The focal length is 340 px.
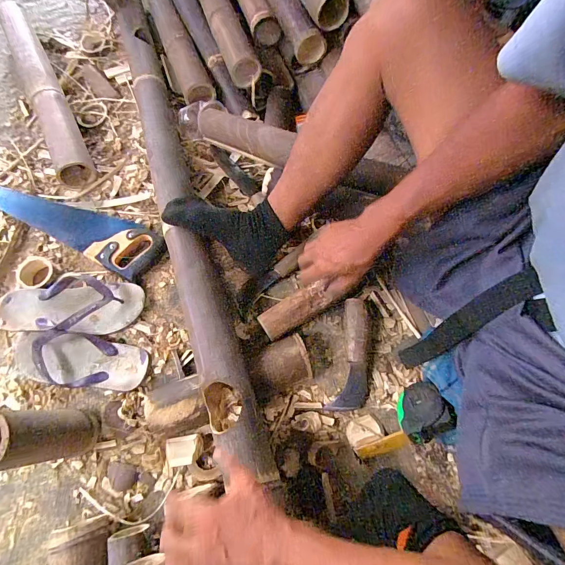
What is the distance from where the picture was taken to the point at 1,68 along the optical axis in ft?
2.777

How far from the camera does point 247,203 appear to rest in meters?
0.728

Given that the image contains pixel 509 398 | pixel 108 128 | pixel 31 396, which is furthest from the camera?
pixel 108 128

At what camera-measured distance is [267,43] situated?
0.783 meters

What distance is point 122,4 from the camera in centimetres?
88.1

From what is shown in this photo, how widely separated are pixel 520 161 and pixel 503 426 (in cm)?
28.6

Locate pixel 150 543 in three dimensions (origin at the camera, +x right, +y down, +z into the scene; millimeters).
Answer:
(-202, 395, 504)

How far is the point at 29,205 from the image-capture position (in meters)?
0.703

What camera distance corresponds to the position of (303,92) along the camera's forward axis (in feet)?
2.662

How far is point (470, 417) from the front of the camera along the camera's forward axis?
436 mm

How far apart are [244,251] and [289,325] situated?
165mm

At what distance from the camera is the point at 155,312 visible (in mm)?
638

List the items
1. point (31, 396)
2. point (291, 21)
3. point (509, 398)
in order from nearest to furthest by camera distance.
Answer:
1. point (509, 398)
2. point (31, 396)
3. point (291, 21)

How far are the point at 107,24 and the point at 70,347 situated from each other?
90.9cm

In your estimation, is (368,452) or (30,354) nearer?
(368,452)

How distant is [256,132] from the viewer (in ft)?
2.208

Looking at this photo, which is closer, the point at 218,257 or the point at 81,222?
the point at 218,257

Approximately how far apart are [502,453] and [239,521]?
0.291 m

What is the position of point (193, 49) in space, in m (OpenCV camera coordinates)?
(-0.214, -0.553, 0.780)

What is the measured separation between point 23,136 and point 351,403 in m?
0.956

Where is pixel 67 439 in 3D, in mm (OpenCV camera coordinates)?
(-305, 222, 462)

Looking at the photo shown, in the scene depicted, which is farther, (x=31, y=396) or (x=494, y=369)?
(x=31, y=396)

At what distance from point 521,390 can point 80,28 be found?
4.196 ft
